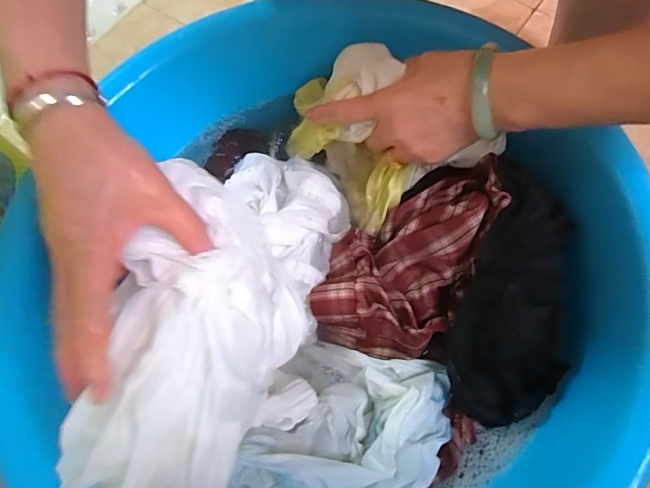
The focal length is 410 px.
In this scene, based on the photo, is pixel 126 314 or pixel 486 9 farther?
pixel 486 9

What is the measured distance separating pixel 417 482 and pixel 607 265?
0.221m

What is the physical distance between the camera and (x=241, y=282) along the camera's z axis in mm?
284

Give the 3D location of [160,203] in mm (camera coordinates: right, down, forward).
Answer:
(-99, -24, 260)

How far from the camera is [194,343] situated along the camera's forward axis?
0.256 m

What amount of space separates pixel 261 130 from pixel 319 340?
232 millimetres

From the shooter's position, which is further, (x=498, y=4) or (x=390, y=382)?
(x=498, y=4)

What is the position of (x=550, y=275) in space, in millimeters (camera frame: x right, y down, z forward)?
(180, 25, 311)

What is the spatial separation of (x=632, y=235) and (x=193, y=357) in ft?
1.052

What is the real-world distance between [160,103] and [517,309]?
1.238 ft

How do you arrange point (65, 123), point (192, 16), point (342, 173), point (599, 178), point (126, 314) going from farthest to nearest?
point (192, 16) → point (342, 173) → point (599, 178) → point (126, 314) → point (65, 123)

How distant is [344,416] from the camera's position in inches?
13.02

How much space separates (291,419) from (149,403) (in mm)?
129

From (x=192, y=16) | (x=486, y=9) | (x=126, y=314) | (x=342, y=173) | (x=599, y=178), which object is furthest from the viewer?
(x=192, y=16)

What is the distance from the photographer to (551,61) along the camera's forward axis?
24.6 cm

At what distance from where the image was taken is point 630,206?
0.295 m

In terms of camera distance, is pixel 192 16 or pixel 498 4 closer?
pixel 498 4

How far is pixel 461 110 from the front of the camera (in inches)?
11.47

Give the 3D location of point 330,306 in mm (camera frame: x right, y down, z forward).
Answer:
(6, 55, 358)

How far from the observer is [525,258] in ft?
1.015

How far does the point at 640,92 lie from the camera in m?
0.220

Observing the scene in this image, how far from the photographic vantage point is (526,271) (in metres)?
0.307

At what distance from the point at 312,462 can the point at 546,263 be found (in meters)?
0.233
